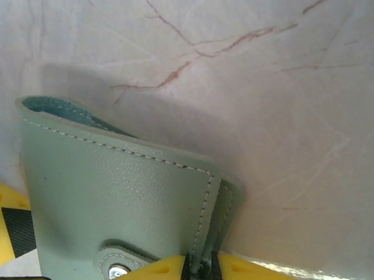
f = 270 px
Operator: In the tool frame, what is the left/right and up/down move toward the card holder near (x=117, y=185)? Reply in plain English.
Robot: Lining the jaws up with the card holder near (x=117, y=185) requires a translation of 26 millimetres left and 30 millimetres up.
